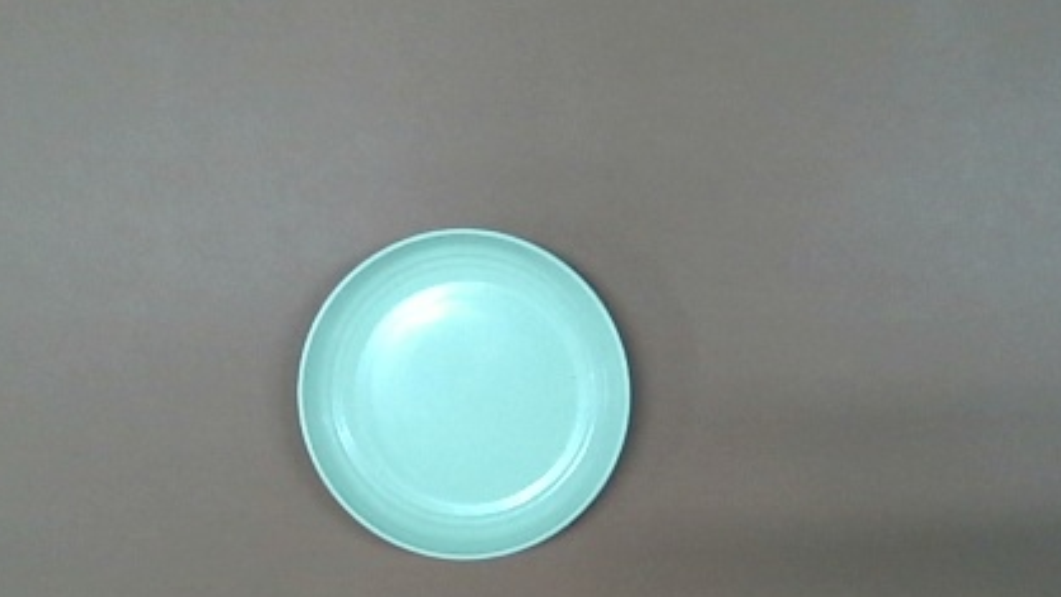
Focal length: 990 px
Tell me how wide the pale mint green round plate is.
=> 20.0 cm.
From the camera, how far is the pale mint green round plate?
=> 61.0 cm.
